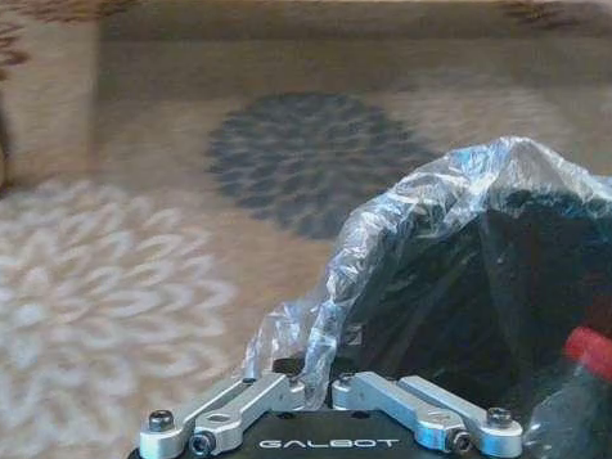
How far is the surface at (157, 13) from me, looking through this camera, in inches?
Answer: 42.9
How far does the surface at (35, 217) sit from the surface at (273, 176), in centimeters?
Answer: 33.3
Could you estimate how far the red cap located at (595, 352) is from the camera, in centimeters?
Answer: 22.6
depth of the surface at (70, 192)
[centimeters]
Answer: 69.0
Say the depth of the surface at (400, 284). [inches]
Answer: 8.5
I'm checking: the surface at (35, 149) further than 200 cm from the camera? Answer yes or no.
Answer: No.
